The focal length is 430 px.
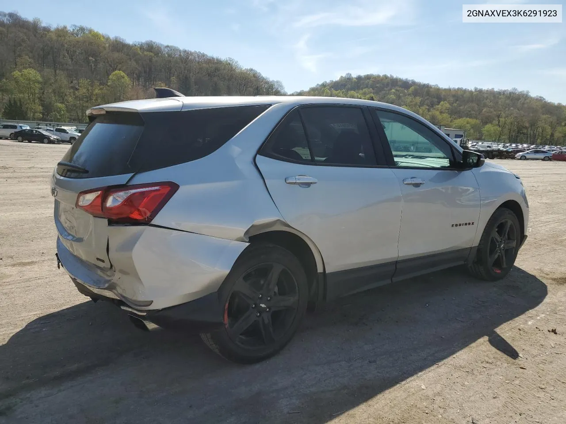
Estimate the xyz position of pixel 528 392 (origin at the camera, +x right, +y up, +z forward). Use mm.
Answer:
(1581, -1165, 2738)

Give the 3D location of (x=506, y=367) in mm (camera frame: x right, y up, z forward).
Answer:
(1581, -1105, 3016)

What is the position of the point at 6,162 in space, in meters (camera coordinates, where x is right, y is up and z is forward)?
(-11.22, 2.00, 17.28)

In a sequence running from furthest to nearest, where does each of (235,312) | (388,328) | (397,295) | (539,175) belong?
1. (539,175)
2. (397,295)
3. (388,328)
4. (235,312)

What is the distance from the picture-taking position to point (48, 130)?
48.1 meters

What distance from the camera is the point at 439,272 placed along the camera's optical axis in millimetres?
5125

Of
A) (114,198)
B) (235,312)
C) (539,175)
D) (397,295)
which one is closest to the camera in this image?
(114,198)

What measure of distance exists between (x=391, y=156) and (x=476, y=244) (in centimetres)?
159

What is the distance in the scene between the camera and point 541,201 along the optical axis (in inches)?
456

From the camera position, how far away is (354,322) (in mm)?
3691

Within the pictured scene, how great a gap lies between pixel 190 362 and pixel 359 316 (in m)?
1.58

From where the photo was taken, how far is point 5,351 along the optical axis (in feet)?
9.94

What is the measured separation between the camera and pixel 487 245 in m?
4.59

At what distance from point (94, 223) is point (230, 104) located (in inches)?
46.1

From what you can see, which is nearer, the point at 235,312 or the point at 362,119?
the point at 235,312

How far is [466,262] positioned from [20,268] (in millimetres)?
4785

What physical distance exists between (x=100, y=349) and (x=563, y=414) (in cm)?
306

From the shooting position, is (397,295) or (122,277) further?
(397,295)

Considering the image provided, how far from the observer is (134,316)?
2.61 m

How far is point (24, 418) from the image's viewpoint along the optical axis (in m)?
2.34

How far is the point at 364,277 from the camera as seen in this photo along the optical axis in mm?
3461

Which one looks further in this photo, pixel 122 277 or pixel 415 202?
pixel 415 202

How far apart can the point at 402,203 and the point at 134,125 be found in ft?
7.18
